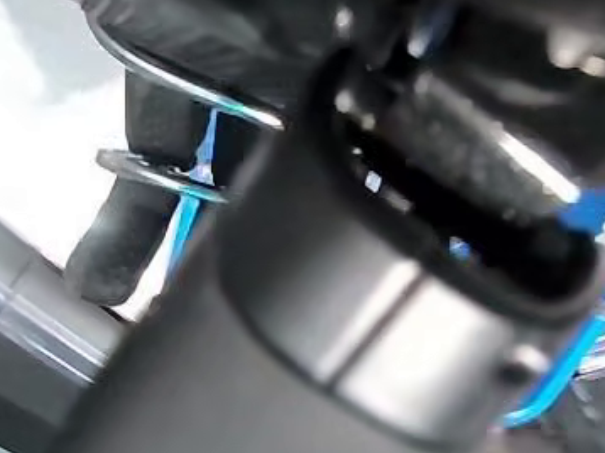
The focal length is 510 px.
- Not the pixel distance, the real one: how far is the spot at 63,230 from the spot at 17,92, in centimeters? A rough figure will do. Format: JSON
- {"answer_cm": 18}
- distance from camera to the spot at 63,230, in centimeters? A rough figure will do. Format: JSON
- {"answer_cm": 71}
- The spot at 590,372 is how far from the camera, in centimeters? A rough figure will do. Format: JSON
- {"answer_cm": 59}
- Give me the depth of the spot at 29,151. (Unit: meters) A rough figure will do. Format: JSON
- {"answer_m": 0.64}
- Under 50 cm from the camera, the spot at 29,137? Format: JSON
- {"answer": false}
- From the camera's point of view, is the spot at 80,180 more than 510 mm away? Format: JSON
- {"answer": true}
